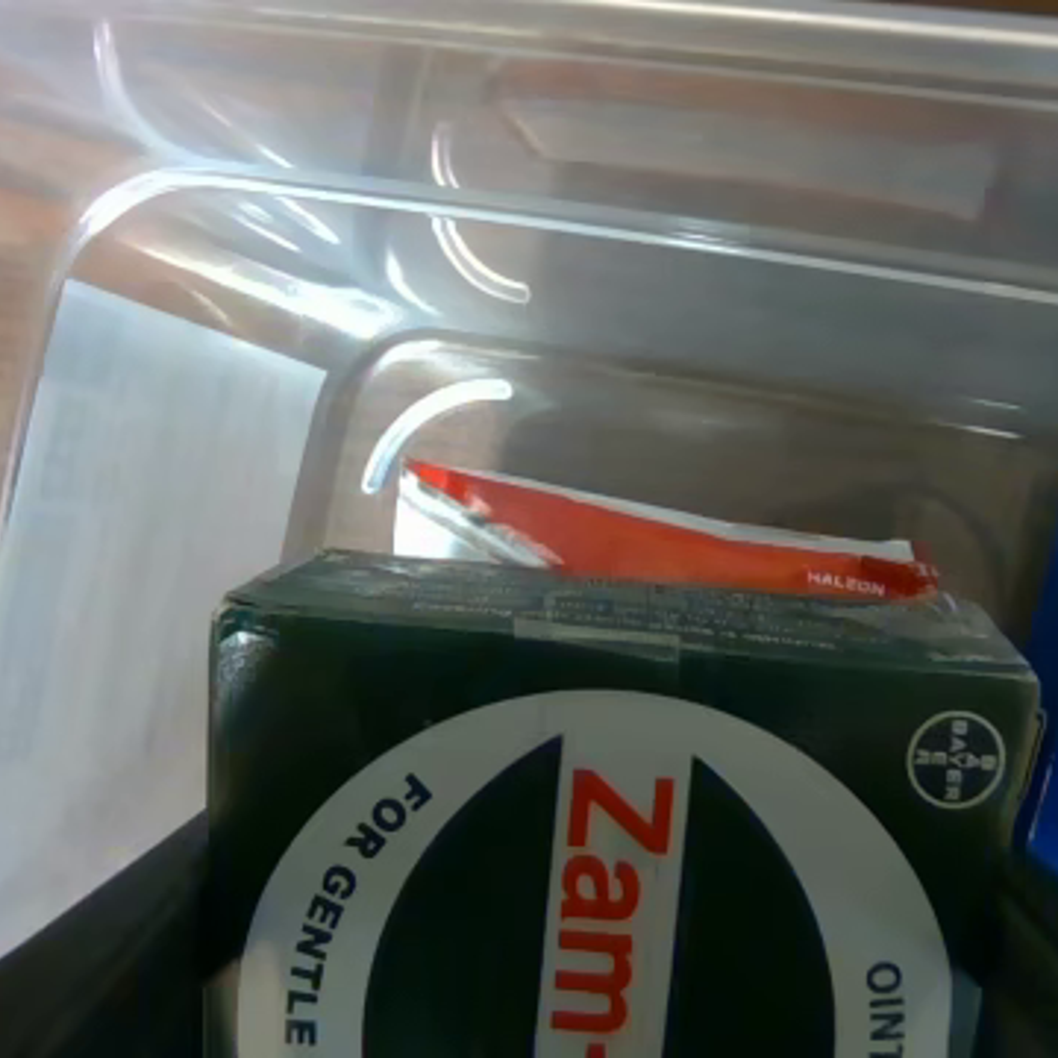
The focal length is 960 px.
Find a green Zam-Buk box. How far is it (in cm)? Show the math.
Location: (612, 809)
Edges: (209, 803), (1011, 819)
Apparent size = sqrt((1011 - 209)^2 + (819 - 803)^2) = 802 px
True size ≈ 6.1 cm
Distance = focal length * true size / apparent size = 960 * 6.1 / 802 = 7.3 cm
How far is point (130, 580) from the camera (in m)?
0.13
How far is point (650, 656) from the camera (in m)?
0.07
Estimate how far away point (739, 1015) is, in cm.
7.3
